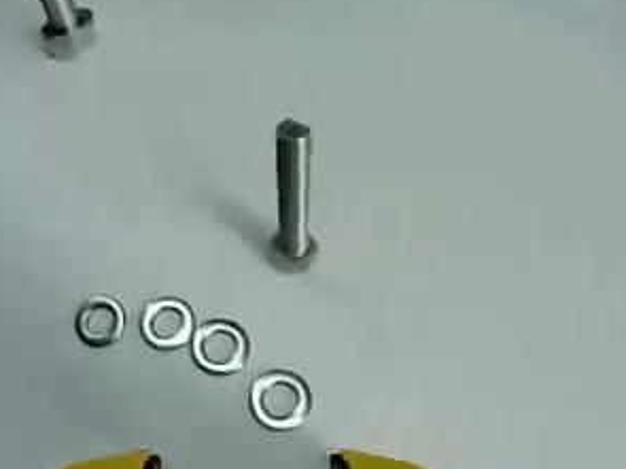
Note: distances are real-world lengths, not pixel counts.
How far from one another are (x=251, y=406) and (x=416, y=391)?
0.053 m

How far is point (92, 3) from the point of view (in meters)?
0.274

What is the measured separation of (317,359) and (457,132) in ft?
0.415

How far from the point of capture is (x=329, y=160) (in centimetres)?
18.6

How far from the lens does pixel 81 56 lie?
23.2 centimetres

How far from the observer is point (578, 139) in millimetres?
209

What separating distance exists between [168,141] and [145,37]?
0.100 meters

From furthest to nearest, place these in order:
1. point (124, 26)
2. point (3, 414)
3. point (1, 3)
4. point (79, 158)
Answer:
1. point (1, 3)
2. point (124, 26)
3. point (79, 158)
4. point (3, 414)

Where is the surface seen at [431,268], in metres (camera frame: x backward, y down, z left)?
(-0.160, 0.012, -0.044)

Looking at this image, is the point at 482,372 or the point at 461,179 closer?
the point at 482,372

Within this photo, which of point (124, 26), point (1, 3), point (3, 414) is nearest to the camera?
point (3, 414)

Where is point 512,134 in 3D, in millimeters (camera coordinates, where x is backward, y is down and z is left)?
(-204, -49, -100)

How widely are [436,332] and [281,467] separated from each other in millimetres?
67

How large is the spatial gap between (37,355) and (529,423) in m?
0.172

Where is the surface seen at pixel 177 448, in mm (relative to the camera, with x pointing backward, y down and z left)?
(-120, 65, 39)

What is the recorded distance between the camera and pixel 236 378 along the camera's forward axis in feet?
0.439

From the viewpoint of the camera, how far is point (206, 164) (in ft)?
0.599

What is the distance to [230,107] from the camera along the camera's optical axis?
203mm

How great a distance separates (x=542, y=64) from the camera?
0.806ft

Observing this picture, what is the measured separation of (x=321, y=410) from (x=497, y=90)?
7.47 inches

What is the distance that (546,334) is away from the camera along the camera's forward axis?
0.148m

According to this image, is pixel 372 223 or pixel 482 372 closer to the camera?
pixel 482 372

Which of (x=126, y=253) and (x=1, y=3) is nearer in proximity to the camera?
(x=126, y=253)
